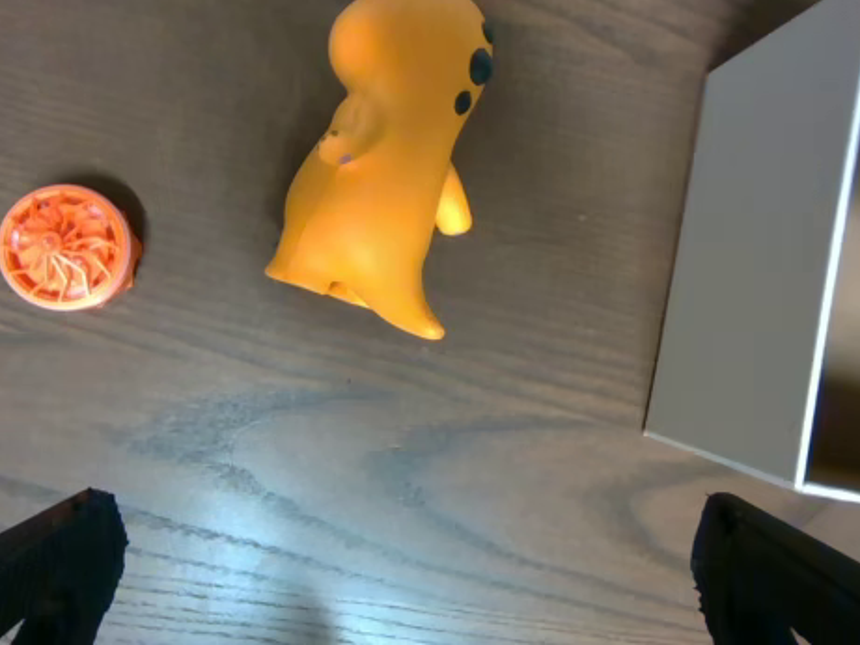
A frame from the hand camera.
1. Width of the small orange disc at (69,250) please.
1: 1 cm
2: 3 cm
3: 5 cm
3
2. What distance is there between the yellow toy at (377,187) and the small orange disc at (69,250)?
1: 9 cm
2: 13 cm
2
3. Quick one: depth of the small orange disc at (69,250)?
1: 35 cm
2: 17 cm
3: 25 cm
3
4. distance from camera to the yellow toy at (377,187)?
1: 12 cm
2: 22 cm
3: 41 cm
2
